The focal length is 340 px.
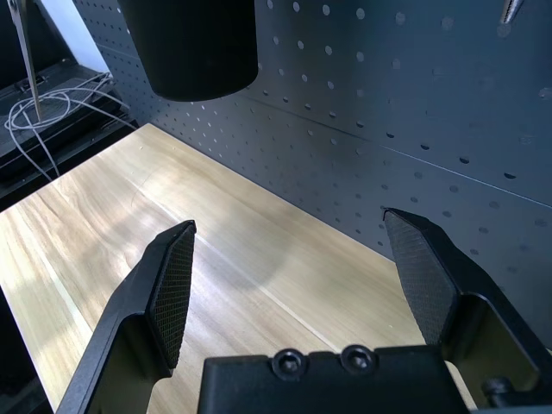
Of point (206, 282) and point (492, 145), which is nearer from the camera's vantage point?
point (492, 145)

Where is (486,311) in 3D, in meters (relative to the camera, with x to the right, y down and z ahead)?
(0.049, 0.024, 0.078)

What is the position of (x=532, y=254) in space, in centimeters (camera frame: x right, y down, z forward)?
(17.0, 3.1, 22.0)

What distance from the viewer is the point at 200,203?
0.425 meters

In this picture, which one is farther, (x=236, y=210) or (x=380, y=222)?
(x=236, y=210)

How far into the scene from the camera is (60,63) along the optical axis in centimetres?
102.4

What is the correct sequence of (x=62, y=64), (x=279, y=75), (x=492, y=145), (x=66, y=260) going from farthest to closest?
1. (x=62, y=64)
2. (x=66, y=260)
3. (x=279, y=75)
4. (x=492, y=145)

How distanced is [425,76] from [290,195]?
216 millimetres

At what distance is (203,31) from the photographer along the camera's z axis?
0.545 ft

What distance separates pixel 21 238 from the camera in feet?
1.438

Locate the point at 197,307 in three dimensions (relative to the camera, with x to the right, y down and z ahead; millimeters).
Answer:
(-71, 96, 324)

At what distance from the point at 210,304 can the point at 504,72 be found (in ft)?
0.928

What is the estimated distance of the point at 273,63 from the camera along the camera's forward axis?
280 mm

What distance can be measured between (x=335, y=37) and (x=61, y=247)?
39.3 centimetres

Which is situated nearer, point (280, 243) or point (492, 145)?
point (492, 145)

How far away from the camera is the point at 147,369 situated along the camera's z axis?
0.293ft

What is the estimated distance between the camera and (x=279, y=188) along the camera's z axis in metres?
0.400

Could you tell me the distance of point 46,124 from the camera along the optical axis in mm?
685

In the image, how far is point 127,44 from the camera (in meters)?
0.451

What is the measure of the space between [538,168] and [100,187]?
49.5 cm

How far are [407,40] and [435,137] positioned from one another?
6.2 cm

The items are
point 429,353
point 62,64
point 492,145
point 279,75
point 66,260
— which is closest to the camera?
point 429,353

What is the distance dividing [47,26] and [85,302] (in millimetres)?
1011
